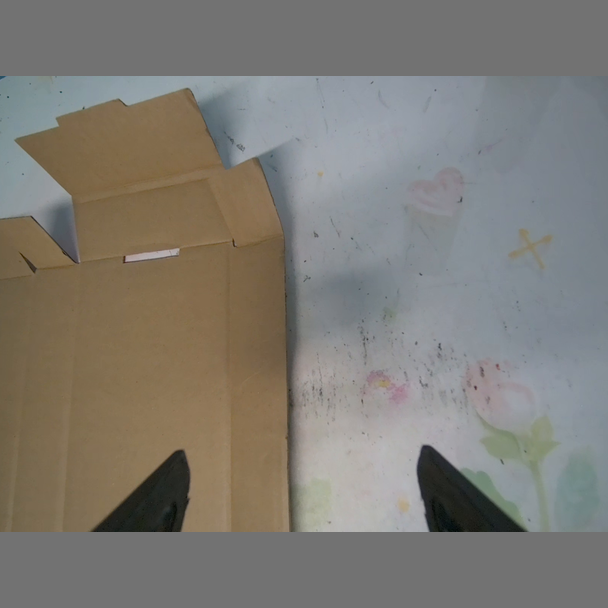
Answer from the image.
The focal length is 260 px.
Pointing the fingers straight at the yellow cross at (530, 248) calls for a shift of 15 cm to the right and 5 cm up.
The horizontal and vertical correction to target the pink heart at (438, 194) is 10 cm to the right and 8 cm up.
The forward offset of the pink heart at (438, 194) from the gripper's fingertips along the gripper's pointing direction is 13 cm.
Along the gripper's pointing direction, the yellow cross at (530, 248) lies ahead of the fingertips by 10 cm.
